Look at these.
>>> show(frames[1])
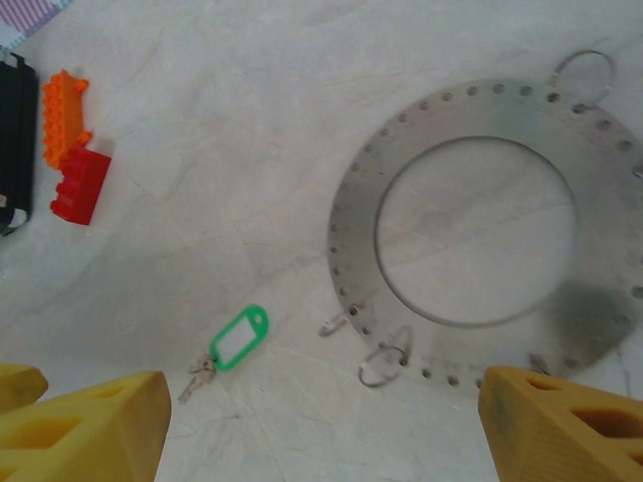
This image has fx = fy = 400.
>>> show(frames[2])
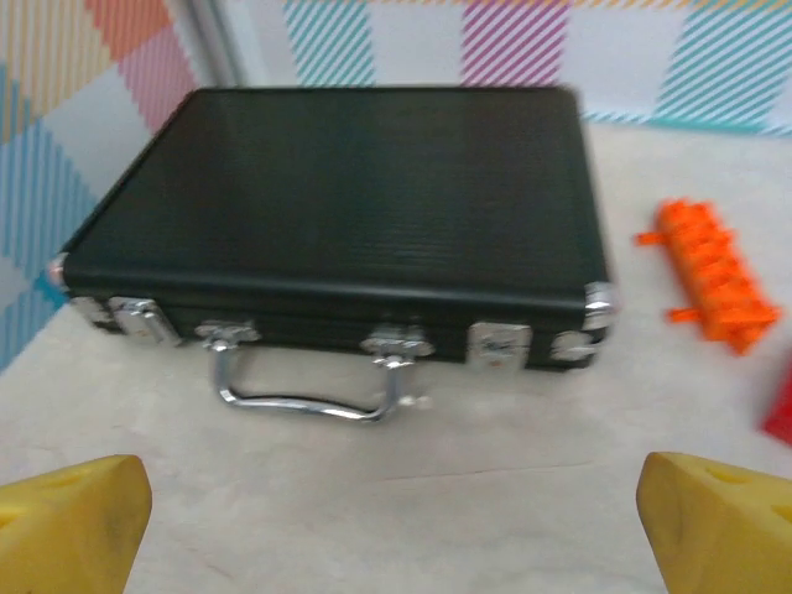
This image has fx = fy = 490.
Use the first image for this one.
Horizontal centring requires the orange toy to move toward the right.
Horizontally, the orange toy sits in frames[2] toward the right.
